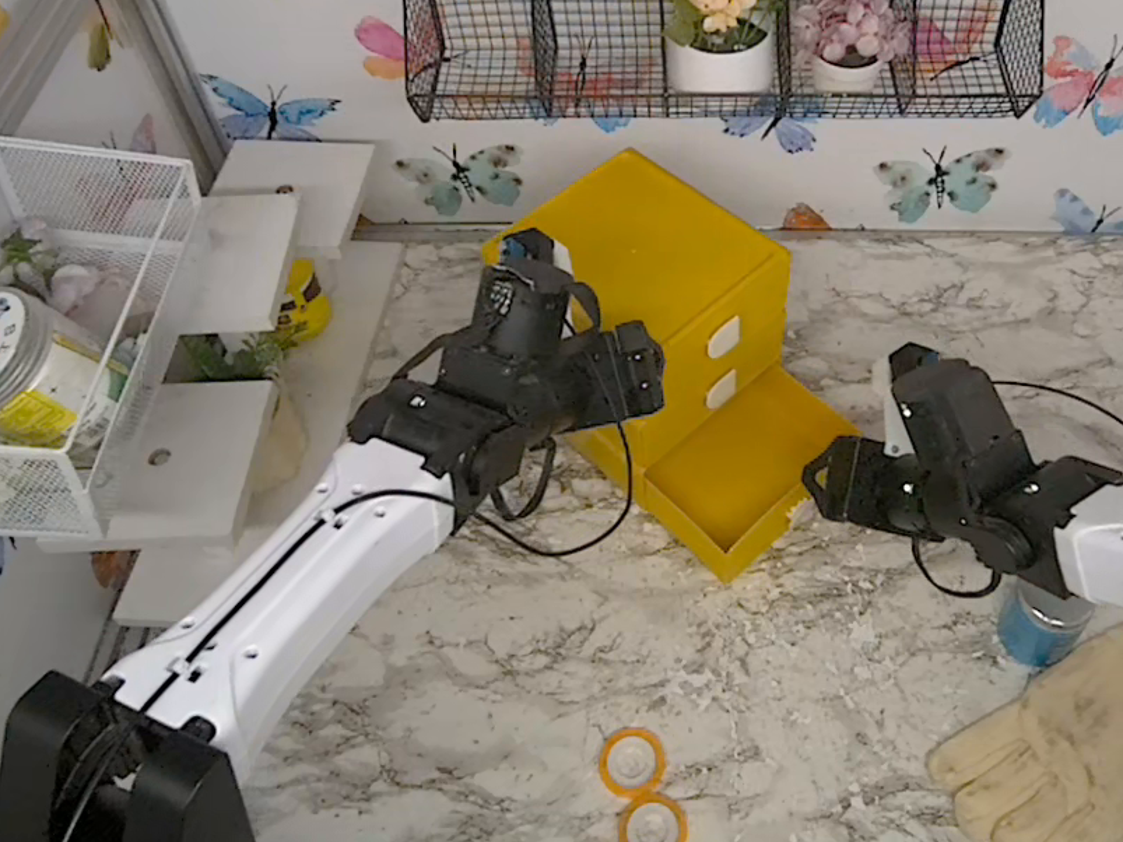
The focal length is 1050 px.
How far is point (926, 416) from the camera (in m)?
0.706
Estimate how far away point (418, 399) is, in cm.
59.8
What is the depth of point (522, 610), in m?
0.950
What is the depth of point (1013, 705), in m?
0.888
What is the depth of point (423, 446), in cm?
57.0
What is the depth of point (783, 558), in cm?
97.8
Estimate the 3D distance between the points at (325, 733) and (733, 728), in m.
0.339
